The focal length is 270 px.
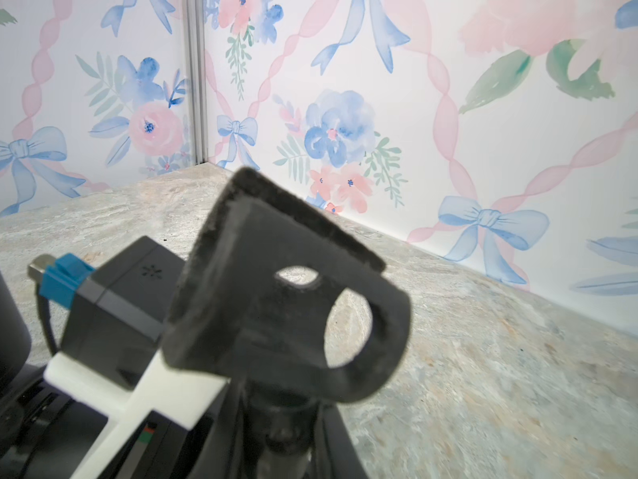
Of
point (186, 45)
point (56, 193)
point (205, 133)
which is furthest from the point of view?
point (205, 133)

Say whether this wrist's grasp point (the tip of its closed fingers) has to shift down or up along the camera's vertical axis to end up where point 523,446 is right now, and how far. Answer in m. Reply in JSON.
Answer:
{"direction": "down", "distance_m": 0.122}

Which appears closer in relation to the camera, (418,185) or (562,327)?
(562,327)

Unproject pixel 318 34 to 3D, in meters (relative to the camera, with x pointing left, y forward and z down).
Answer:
(0.006, 0.506, -0.356)

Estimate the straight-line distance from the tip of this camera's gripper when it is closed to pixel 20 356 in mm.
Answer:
120

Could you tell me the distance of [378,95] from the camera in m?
0.50

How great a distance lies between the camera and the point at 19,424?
0.10 meters

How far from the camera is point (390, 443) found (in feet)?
0.79

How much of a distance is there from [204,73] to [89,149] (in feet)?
1.06

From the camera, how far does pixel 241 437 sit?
0.206ft

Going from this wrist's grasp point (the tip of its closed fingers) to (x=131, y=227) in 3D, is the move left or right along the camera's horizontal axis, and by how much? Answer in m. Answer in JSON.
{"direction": "left", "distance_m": 0.298}

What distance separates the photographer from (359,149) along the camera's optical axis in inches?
21.58

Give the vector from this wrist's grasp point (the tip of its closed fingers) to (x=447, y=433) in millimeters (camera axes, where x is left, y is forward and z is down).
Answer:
(-127, 167, 113)

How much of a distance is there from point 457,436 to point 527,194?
1.186ft

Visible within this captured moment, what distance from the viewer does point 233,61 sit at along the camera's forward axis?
599 mm

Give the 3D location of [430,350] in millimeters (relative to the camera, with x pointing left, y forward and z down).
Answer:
(-127, 335, 121)

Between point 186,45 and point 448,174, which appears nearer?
point 448,174

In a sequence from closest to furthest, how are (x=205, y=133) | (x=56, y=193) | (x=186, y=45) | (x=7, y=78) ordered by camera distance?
(x=7, y=78) < (x=56, y=193) < (x=186, y=45) < (x=205, y=133)

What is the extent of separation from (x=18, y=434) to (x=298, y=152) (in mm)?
583

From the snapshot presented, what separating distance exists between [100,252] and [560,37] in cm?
67.0

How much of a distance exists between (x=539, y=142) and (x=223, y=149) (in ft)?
2.12

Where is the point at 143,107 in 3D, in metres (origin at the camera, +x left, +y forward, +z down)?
(0.405, 0.565, -0.284)

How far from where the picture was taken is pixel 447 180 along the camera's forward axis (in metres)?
0.50

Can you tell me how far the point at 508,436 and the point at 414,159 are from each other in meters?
0.39

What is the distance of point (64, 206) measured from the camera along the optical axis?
415 millimetres

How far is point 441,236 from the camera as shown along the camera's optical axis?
54.0cm
